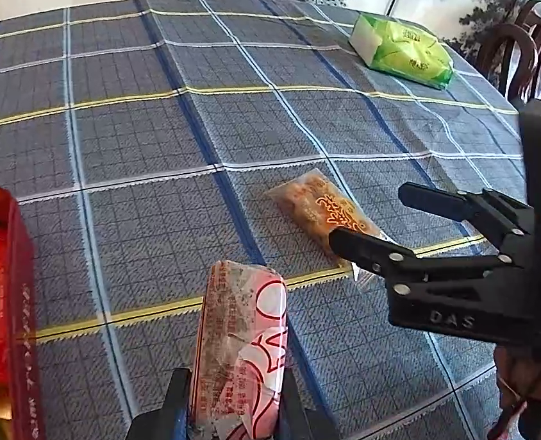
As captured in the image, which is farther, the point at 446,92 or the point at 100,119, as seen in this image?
the point at 446,92

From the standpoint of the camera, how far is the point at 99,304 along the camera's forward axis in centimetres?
21.5

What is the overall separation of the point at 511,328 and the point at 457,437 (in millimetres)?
121

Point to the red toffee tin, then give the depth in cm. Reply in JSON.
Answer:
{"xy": [24, 293], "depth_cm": 18.3}

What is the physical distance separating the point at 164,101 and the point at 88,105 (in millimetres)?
72

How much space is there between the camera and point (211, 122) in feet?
1.129

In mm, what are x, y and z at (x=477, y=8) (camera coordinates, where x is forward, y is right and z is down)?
(1001, 659, -691)

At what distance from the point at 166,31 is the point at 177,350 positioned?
15.74 inches

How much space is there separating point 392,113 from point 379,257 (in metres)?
0.286

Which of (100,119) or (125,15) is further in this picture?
(125,15)

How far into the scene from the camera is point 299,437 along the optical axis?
3.03 inches

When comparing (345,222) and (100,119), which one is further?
(100,119)

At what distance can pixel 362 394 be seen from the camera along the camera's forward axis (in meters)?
0.221

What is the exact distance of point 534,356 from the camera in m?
0.157

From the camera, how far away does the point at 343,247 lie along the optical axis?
22.2 cm

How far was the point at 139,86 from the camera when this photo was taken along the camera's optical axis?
36.1 cm

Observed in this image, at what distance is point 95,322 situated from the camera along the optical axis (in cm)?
20.8

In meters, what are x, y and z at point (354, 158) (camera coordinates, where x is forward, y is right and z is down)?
(0.364, 0.079, -0.059)
